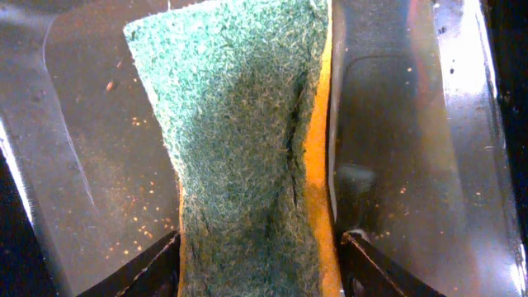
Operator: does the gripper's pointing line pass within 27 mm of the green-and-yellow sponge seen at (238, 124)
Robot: No
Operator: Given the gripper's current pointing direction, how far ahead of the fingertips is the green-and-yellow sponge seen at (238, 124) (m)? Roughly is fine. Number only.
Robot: 0.01
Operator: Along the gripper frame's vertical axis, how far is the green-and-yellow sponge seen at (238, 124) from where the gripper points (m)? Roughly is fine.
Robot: 0.04 up
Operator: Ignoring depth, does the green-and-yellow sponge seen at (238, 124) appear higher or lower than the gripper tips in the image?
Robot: Higher
